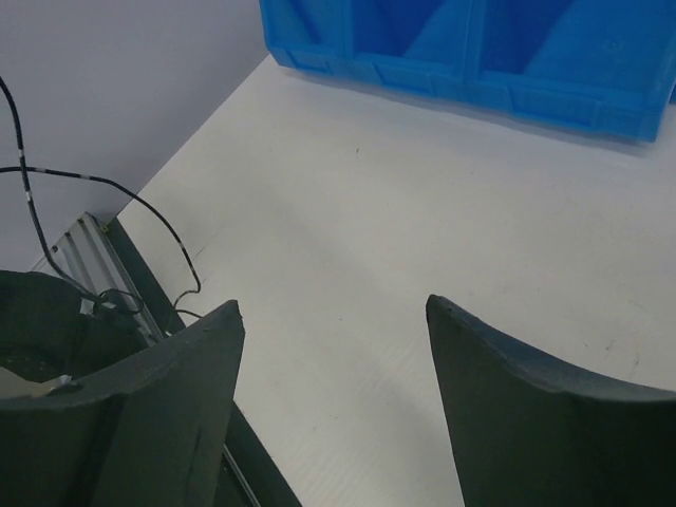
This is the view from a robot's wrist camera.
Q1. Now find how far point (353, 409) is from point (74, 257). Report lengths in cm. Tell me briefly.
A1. They're about 50 centimetres apart.

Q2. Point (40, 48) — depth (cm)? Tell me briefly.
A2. It's about 52 centimetres away.

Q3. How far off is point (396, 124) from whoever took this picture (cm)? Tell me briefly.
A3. It's roughly 45 centimetres from the lens.

